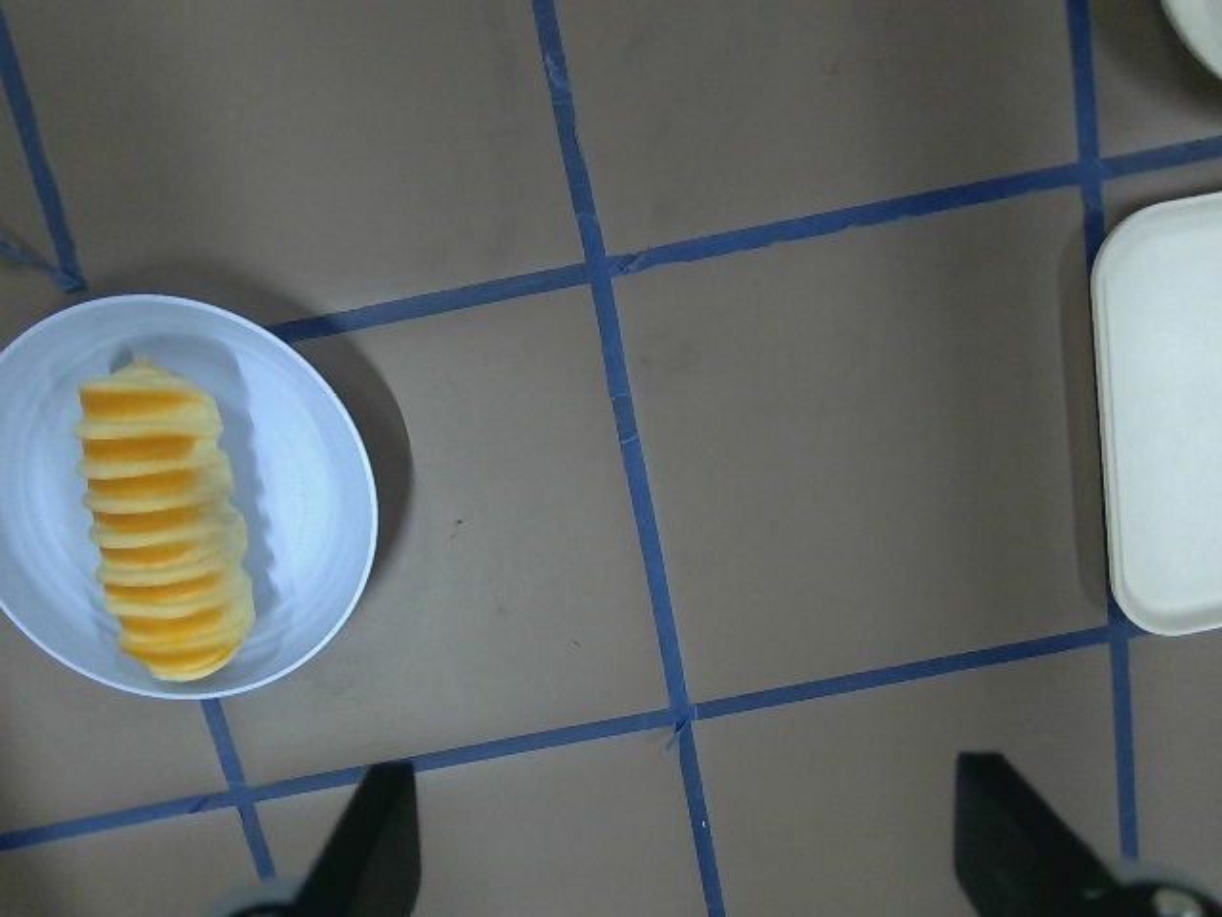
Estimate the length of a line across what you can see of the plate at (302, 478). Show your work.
Real size ~ 19.9 cm
Edges: (189, 300), (189, 698)
Apparent size = 698 - 300 = 398 px
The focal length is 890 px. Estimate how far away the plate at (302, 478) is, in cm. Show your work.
Depth = focal length * real size / apparent size = 890 * 19.9 / 398 = 44.5 cm
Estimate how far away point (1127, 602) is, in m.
0.46
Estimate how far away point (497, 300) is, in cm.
42.7
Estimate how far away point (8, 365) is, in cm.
40.4
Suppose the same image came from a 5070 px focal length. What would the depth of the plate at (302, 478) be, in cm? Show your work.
Depth = focal length * real size / apparent size = 5070 * 19.9 / 398 = 253.5 cm
